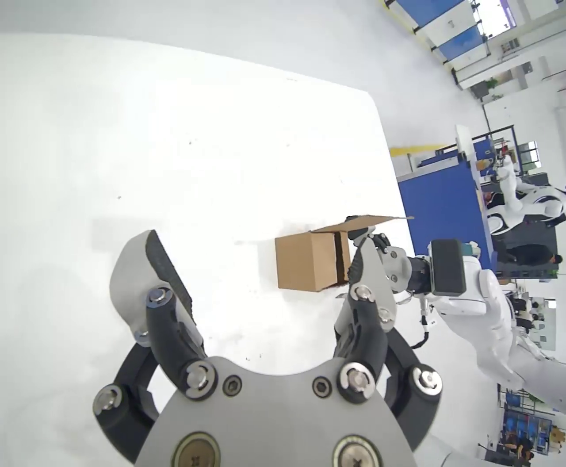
Operator: Pick the nearer of pixel (402, 61) and pixel (308, 136).
a: pixel (308, 136)
b: pixel (402, 61)
Robot: a: pixel (308, 136)
Operator: is pixel (472, 113) further away than 3 m from cam
a: Yes
b: No
Robot: a: Yes
Operator: Is pixel (473, 112) at less than 1.9 m from the camera?
a: No
b: Yes
Robot: a: No
